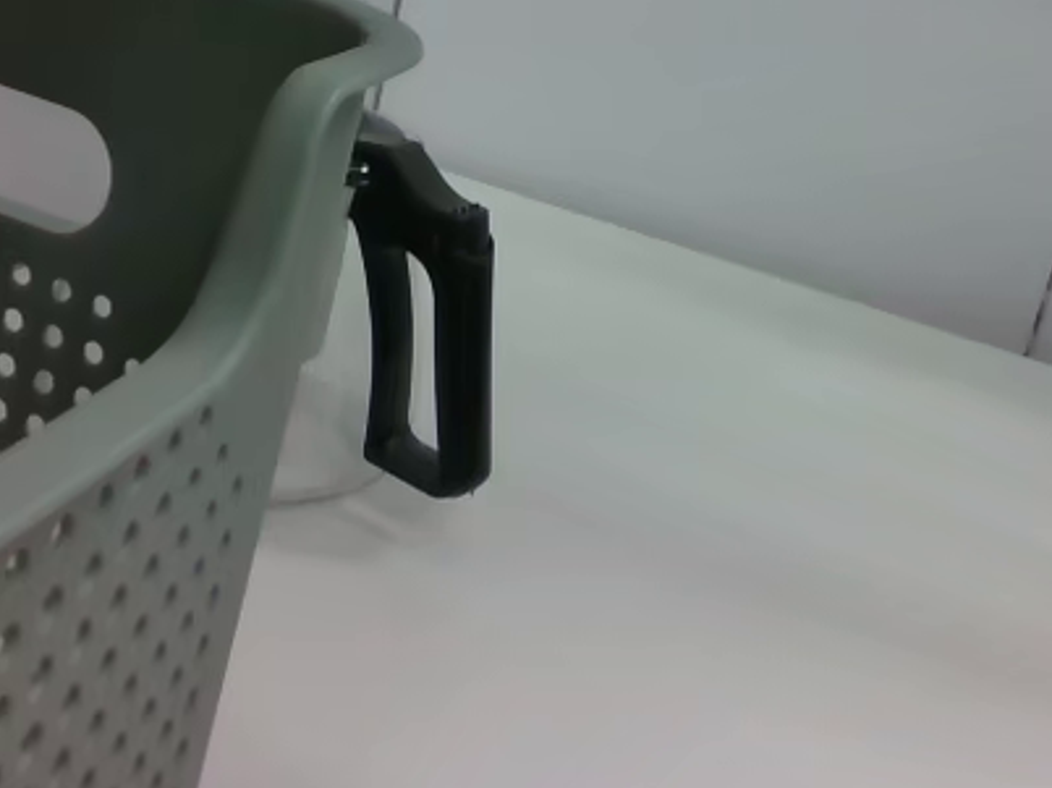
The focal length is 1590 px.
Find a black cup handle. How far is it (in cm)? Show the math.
Pixel: (406, 210)
Edges: (422, 147), (422, 490)
Apparent size = 490 - 147 = 343 px
Real size ~ 10.6 cm
Distance from the camera = focal length * real size / apparent size = 1590 * 10.6 / 343 = 49.1 cm
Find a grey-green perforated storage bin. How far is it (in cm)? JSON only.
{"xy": [17, 517], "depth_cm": 16.8}
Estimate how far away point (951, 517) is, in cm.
61.5
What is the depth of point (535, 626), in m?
0.47
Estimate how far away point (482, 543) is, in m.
0.51
